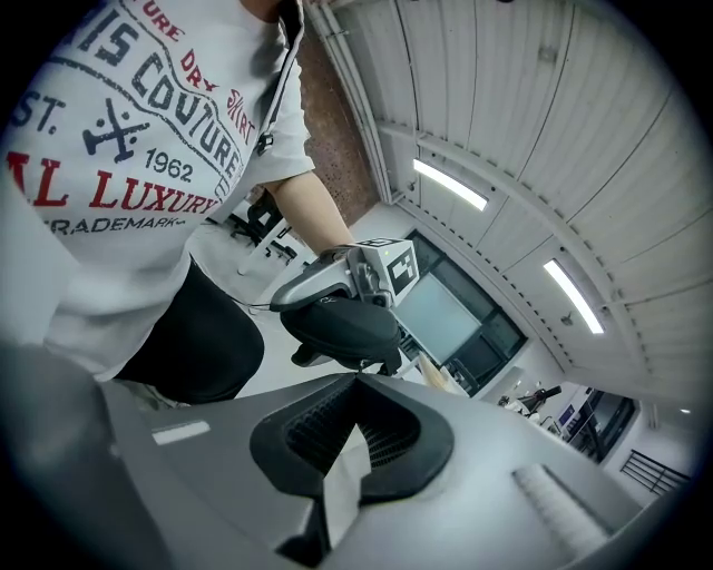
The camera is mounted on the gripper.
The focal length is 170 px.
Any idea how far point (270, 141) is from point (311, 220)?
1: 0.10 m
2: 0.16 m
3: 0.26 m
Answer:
2
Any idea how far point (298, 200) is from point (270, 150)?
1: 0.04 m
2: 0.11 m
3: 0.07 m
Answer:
2
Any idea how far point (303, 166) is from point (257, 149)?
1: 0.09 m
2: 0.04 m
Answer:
1
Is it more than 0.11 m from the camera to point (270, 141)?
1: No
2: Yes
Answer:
2
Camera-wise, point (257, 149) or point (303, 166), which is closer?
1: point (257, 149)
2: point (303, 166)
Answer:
1
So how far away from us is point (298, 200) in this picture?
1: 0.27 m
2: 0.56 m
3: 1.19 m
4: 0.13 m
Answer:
1
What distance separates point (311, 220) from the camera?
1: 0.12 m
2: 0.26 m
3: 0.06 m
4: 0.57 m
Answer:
2
